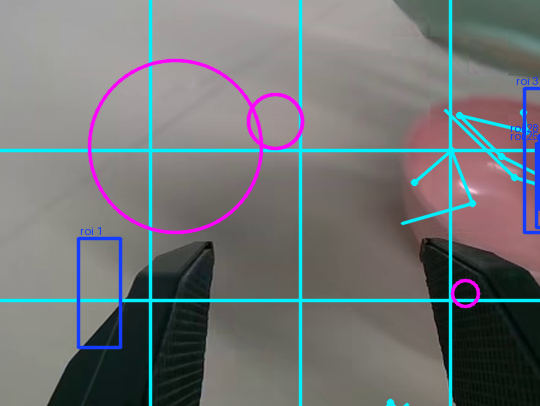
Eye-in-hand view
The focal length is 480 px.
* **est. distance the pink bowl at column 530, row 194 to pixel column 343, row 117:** 0.14 m
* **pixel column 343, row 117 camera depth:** 0.35 m
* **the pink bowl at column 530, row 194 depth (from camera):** 0.28 m
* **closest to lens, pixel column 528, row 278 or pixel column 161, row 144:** pixel column 528, row 278
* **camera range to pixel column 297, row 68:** 0.40 m
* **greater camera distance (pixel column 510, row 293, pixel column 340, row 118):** pixel column 340, row 118
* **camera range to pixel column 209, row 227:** 0.28 m
